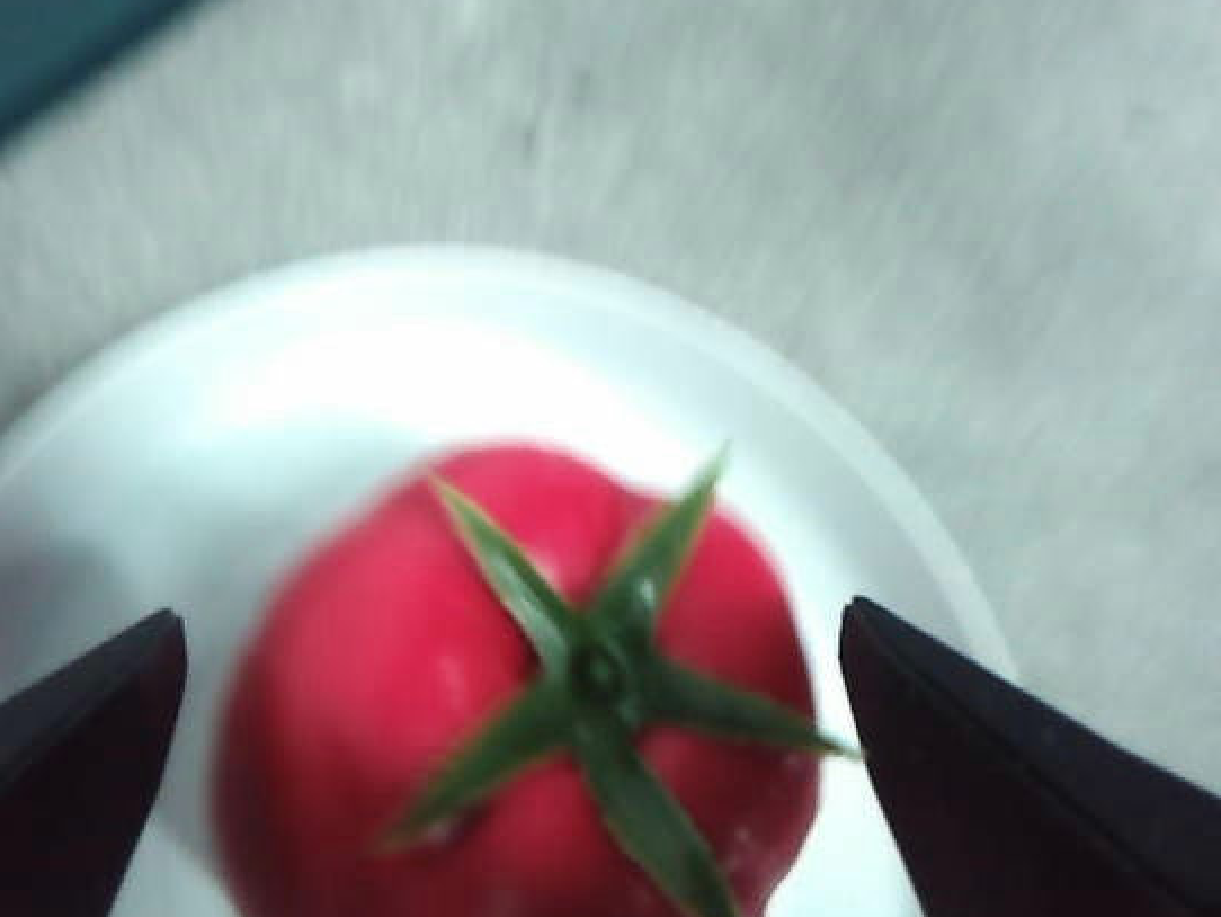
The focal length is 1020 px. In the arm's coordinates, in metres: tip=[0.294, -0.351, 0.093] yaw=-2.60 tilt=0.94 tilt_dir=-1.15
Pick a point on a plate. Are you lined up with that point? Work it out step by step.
Plate: at (345, 363)
Spot straight below the gripper: (525, 632)
Gap right in the image ≈ -0.027 m
Gap up in the image ≈ 0.068 m
Image right, in the arm's axes = (cos(yaw), sin(yaw)) = (cos(-2.60), sin(-2.60)) = (-0.857, -0.516)
Image up, in the arm's axes = (-sin(yaw), cos(yaw)) = (0.516, -0.857)
Move = gap right × image right + gap up × image up = -0.027 × (-0.857, -0.516) + 0.068 × (0.516, -0.857) = (0.058, -0.044) m
New position = tip + move = (0.294, -0.351) + (0.058, -0.044) = (0.352, -0.395) m
Distance to move = √(0.058² + (-0.044)²) = 0.073 m
Lined up (within 0.02 m)? 0.073 ≥ 0.02, so no
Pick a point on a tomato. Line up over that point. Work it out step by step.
Tomato: at (523, 726)
Spot straight below the gripper: (525, 632)
Gap right in the image ≈ -0.001 m
Gap up in the image ≈ -0.012 m
Image right, in the arm's axes = (cos(yaw), sin(yaw)) = (cos(-2.60), sin(-2.60)) = (-0.857, -0.516)
Image up, in the arm's axes = (-sin(yaw), cos(yaw)) = (0.516, -0.857)
Move = gap right × image right + gap up × image up = -0.001 × (-0.857, -0.516) + (-0.012) × (0.516, -0.857) = (-0.005, 0.011) m
New position = tip + move = (0.294, -0.351) + (-0.005, 0.011) = (0.289, -0.340) m
Distance to move = √((-0.005)² + 0.011²) = 0.012 m
Lined up already (within 0.02 m)? 0.012 < 0.02, so yes
